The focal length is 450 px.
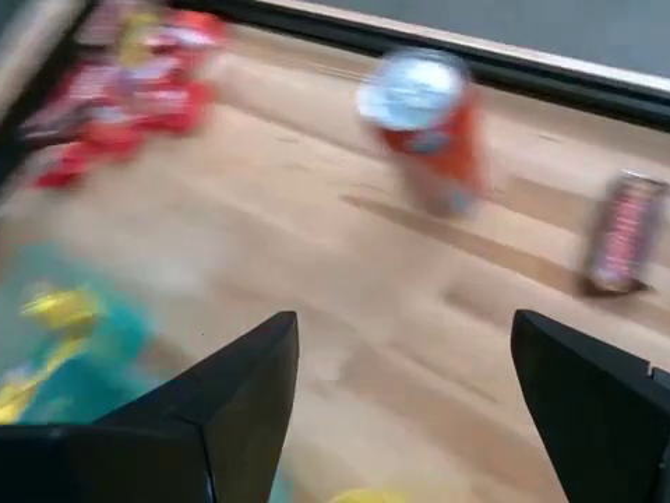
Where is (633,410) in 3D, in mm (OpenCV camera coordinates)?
(43, 23, 61)

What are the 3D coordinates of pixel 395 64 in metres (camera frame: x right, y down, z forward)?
(0.036, -0.111, 0.267)

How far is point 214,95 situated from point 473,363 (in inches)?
14.79

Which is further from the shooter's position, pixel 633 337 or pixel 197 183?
pixel 197 183

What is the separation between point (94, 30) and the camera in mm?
569

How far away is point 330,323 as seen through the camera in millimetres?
362

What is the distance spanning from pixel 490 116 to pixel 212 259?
0.273 m

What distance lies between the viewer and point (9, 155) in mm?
559

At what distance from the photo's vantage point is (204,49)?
0.505 metres

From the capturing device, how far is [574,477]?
0.254 feet

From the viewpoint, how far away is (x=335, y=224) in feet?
1.274

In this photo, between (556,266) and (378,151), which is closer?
(556,266)

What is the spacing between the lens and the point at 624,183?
0.305 m

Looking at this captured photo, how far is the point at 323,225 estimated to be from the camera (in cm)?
39.2

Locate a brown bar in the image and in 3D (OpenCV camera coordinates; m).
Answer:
(623, 229), at (0.194, -0.015, 0.290)

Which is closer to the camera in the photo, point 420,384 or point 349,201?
point 420,384

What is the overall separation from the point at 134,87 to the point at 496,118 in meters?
0.384

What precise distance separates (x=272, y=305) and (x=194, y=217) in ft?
0.421
